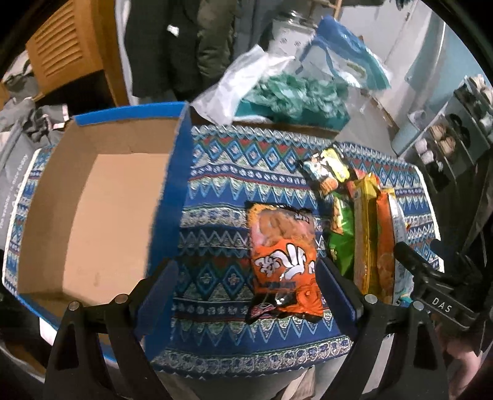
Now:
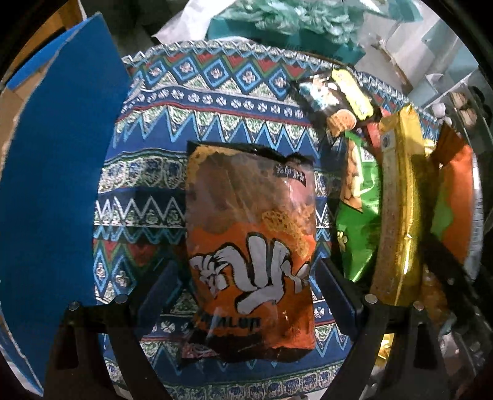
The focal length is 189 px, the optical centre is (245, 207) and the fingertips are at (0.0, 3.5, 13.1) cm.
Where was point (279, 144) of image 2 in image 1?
[292, 202]
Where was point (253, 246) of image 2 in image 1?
[289, 248]
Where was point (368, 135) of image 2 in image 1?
[347, 189]
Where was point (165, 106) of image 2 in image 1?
[228, 177]
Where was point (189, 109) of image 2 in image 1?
[241, 180]
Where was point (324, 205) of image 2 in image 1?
[320, 236]
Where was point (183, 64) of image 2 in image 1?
[232, 146]
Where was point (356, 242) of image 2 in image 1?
[342, 252]
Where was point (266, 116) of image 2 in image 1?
[284, 185]
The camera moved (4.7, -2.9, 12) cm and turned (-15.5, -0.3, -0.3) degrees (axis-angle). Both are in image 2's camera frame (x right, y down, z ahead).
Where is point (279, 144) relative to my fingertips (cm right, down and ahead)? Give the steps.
In image 1: (292, 202)
Lens distortion: small
Corrected for the turn = (292, 202) rotated by (15.5, 0.3, 0.3) degrees = (295, 149)
Shift in x = 295 - 279 = 16 px
Pixels from centre = 295 - 245 = 50 px
Depth = (focal length * move right - pixels from centre * move ahead) / shift = (189 * 4.7 - 50 * 12) / 16 = (888.3 - 600) / 16 = 288.3 / 16 = 18.0 cm
Right of the camera ~ 3.4 cm
Down from the camera ~ -6.3 cm
From the fingertips = (right, down, depth) - fingertips = (3.4, -6.3, 18.0) - (0.0, 3.5, 13.1) = (3.4, -9.8, 4.9) cm
Is that point where the fingertips would close? no
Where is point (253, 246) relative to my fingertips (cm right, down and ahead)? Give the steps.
In image 1: (289, 248)
Lens distortion: too large to triangulate
Depth ~ 9.5 cm
Right of the camera = (x - centre x) * depth / focal length = (253 - 245) * 9.5 / 189 = 0.4 cm
Down from the camera = (y - centre y) * depth / focal length = (246 - 207) * 9.5 / 189 = 2.0 cm
From the fingertips = (right, down, depth) - fingertips = (0.4, 2.0, 9.5) - (0.0, 3.5, 13.1) = (0.4, -1.5, -3.6) cm
Is that point where the fingertips would close? no
